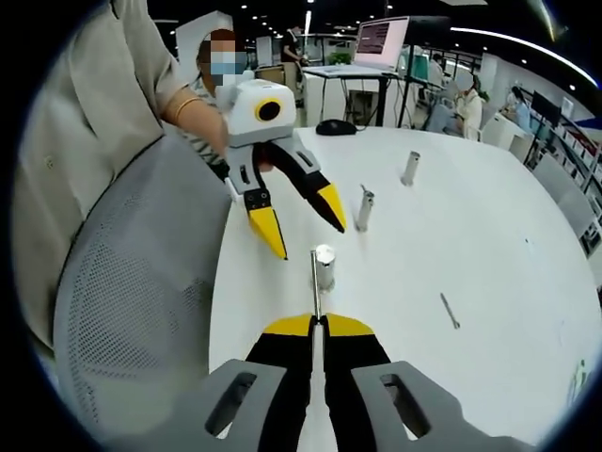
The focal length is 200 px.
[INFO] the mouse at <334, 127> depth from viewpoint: 47.6cm
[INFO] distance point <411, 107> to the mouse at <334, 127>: 191.1cm
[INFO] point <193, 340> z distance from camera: 21.9cm
